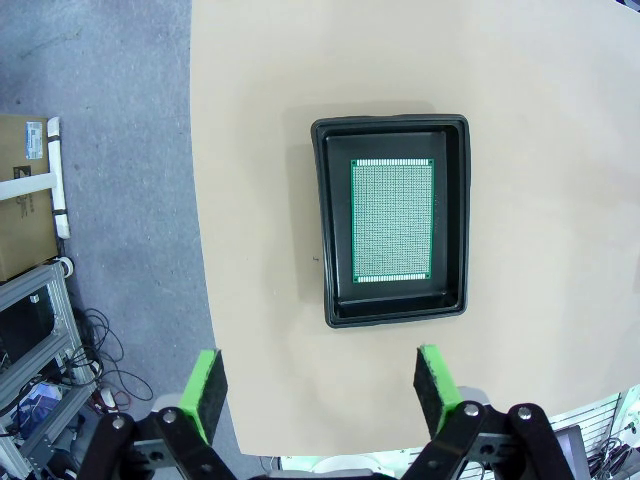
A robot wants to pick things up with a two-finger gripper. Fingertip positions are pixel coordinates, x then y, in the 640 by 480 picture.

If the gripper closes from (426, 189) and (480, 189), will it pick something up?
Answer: Yes

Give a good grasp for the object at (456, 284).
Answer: [[435, 229], [471, 229]]

